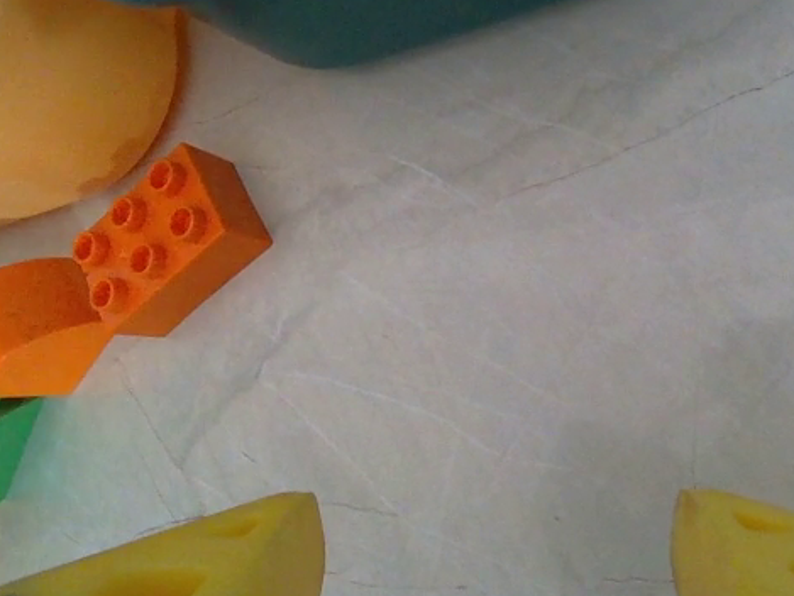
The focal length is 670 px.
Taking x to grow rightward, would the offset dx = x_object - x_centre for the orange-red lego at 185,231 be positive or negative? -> Negative
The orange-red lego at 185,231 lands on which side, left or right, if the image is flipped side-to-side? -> Right
